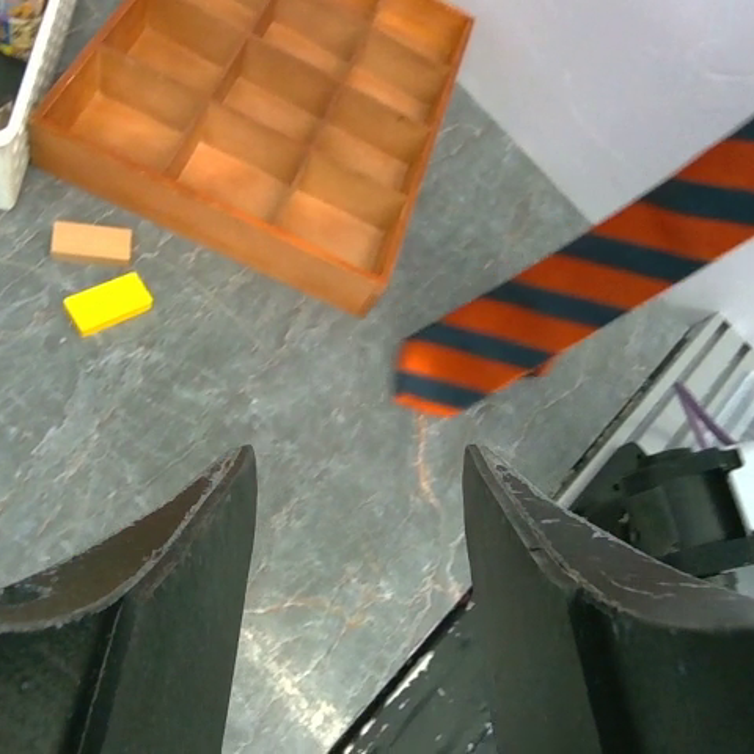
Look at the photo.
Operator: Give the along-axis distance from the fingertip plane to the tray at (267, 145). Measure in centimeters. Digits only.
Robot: 38.6
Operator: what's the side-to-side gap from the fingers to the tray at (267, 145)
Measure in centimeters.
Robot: 7.2 to the left
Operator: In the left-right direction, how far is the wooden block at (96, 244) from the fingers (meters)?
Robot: 0.179 to the left
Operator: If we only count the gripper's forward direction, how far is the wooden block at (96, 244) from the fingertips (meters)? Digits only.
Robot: 0.280
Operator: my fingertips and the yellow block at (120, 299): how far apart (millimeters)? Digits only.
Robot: 344
